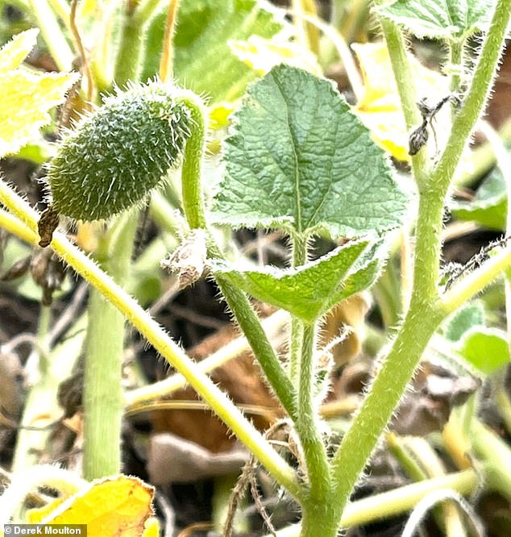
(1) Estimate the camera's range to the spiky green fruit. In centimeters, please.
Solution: 26.0cm.
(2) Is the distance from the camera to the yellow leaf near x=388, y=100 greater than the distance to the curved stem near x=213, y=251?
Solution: Yes.
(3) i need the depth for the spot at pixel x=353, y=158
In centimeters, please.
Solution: 29.0cm.
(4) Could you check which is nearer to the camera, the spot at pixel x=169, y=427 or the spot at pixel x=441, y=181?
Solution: The spot at pixel x=441, y=181.
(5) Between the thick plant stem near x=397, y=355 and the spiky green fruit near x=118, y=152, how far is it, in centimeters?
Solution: 8.3cm.
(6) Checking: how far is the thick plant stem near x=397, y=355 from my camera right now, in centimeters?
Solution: 28.4cm.
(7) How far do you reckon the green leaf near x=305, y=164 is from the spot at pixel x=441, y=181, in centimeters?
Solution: 3.4cm.
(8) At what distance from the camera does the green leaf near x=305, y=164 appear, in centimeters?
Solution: 29.1cm.
